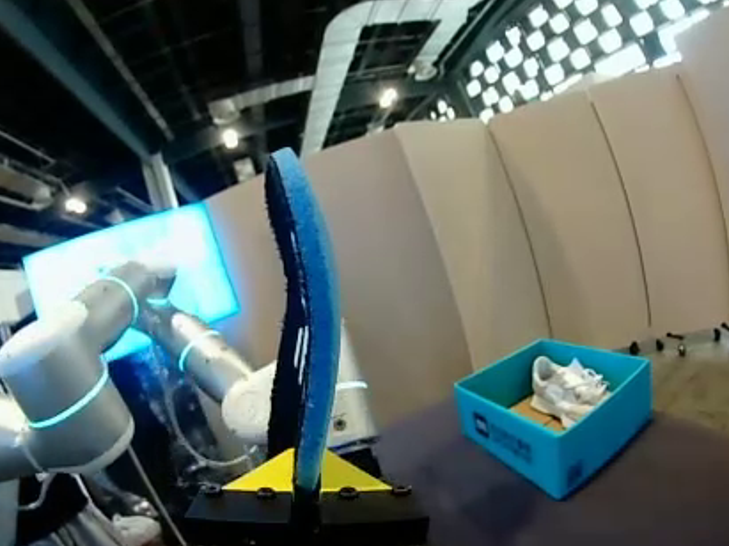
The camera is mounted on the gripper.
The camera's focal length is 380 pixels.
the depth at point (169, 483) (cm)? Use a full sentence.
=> Point (169, 483) has a depth from the camera of 183.1 cm.
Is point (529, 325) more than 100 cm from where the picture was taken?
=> Yes
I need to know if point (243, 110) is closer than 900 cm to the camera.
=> Yes
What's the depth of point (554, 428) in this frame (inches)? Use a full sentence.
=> Looking through the camera, point (554, 428) is about 28.2 in away.
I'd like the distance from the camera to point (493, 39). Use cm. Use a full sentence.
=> Point (493, 39) has a depth from the camera of 481.5 cm.
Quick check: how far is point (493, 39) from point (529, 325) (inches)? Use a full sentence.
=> In the real scene, point (493, 39) and point (529, 325) are separated by 190.4 in, point to point.
